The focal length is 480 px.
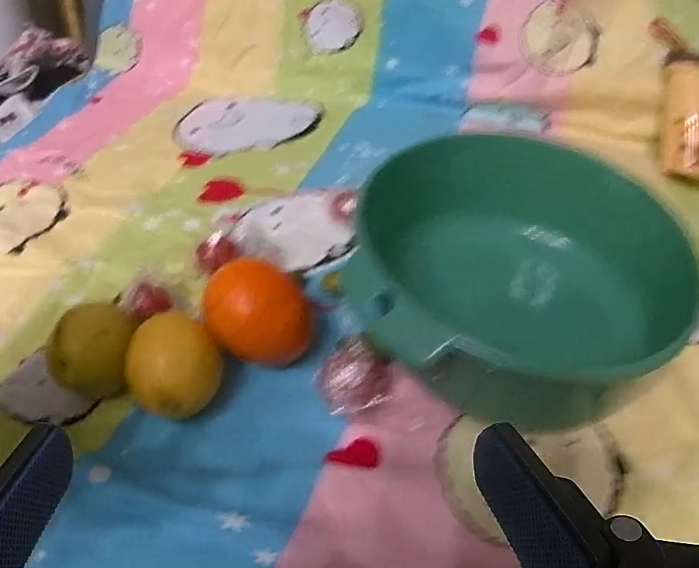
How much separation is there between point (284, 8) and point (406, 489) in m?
0.567

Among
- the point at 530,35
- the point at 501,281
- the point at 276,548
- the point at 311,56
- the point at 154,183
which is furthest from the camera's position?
the point at 311,56

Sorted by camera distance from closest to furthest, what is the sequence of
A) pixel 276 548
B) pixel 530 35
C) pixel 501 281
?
pixel 276 548 < pixel 501 281 < pixel 530 35

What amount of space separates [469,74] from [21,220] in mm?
518

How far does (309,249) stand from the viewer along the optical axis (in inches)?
13.95

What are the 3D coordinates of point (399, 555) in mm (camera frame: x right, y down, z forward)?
(27, 123, 193)

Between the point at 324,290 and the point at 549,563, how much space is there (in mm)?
259

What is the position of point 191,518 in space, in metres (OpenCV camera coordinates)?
(-0.073, 0.114, 0.202)

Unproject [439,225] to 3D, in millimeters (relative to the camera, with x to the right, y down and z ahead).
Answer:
(67, -43, 349)

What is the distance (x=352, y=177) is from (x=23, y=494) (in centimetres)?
38.2

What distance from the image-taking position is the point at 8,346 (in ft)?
0.908

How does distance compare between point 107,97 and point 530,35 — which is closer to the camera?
point 530,35

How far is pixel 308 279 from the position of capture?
330 mm

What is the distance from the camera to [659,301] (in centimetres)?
25.1

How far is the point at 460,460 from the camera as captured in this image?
22.8 cm

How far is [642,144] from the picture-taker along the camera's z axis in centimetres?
48.4

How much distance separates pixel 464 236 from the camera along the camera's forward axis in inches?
13.75

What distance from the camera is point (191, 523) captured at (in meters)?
0.200

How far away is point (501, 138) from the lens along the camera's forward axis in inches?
12.66

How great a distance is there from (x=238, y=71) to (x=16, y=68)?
1.384 feet

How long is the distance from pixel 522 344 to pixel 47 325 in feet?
1.063

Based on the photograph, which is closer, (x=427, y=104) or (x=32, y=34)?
(x=427, y=104)

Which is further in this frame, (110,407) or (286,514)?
(110,407)
